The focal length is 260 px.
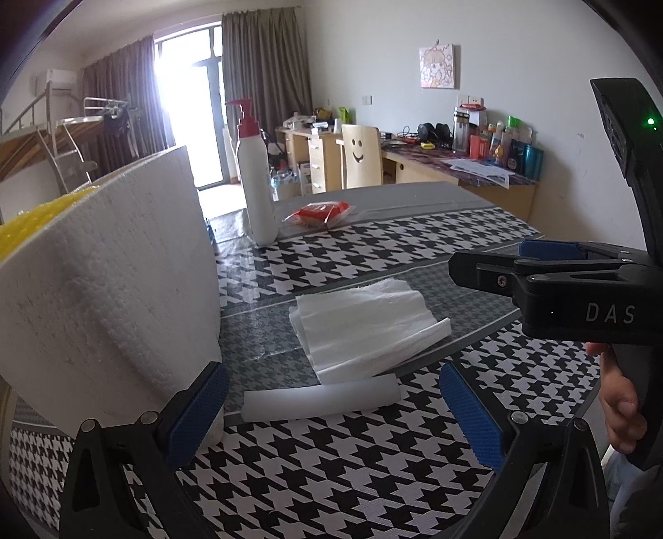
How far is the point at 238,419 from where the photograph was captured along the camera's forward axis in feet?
0.50

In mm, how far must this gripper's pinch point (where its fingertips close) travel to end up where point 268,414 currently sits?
67

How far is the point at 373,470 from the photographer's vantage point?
124mm

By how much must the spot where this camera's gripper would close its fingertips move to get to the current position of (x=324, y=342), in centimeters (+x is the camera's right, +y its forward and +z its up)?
(-0.7, 6.8, -0.8)

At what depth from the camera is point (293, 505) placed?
0.351 ft

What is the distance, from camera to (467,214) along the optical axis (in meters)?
0.40

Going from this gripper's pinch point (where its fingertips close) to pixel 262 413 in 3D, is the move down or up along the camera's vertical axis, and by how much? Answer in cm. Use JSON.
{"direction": "down", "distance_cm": 4.8}

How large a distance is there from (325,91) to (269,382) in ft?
10.64

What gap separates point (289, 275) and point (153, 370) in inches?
7.92

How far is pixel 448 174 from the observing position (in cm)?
63.0

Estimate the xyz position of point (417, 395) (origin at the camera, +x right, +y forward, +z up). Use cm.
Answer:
(5.9, 16.2, -7.5)

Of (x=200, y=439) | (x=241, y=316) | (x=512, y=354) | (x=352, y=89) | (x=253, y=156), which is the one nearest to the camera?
(x=200, y=439)

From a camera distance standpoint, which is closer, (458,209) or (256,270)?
(256,270)

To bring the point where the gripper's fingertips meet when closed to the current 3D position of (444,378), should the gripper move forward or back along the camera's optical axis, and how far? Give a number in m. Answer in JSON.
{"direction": "back", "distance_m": 0.031}

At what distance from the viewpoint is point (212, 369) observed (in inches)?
3.69

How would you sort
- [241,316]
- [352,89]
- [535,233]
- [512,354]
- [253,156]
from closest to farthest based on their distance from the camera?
[512,354] < [241,316] < [253,156] < [535,233] < [352,89]

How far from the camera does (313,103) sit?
2.77 metres

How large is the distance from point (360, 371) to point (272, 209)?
231 millimetres

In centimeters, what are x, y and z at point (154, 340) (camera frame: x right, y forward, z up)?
(-7.6, 8.7, -2.2)

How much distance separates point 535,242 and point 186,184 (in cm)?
27.0

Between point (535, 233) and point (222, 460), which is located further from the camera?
point (535, 233)

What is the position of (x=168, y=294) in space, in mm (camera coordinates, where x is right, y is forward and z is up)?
(-85, 113, -3)

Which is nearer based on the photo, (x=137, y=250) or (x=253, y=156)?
(x=137, y=250)

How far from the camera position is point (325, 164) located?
1620 millimetres

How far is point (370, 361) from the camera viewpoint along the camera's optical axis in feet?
0.57

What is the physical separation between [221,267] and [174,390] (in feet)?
0.74

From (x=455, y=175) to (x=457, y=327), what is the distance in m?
0.59
